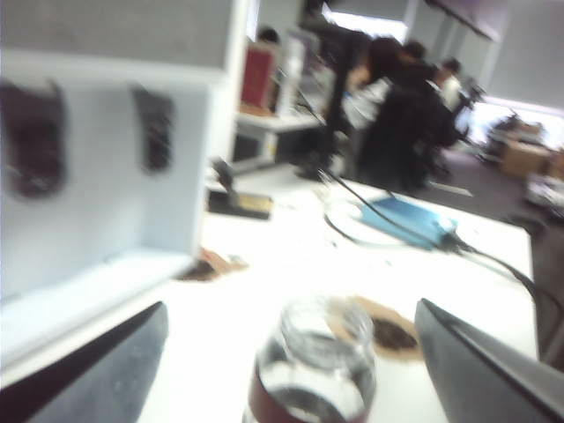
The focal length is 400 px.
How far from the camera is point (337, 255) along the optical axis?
0.568 metres

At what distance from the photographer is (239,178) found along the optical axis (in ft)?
2.649

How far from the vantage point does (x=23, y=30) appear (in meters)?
0.229

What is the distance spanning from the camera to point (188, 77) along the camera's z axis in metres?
0.356

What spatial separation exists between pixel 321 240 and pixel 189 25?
356 mm

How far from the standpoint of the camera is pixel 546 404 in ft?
0.200

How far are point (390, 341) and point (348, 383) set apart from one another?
0.239 m

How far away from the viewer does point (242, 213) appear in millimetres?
641

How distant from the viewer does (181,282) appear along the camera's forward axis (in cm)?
45.5

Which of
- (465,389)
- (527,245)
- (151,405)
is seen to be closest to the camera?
(465,389)

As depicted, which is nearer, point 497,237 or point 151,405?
point 151,405

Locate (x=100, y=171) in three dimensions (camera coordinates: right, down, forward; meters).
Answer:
(-0.172, -0.038, 0.366)

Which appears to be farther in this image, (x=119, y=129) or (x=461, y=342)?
(x=119, y=129)

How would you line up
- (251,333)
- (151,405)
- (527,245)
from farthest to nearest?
(527,245) > (251,333) > (151,405)

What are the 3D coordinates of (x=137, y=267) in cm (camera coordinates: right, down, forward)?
(-16.6, 6.0, 44.1)

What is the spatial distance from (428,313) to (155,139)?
354 mm

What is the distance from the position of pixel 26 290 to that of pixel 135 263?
0.360 ft

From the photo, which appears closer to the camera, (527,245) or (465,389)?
(465,389)

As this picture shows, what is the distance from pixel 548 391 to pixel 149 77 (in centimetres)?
32.4

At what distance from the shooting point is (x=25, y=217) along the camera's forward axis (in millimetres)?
325

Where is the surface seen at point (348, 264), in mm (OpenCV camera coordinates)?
(81, 72, 549)

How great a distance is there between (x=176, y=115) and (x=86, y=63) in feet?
0.428

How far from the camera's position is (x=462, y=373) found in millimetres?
84
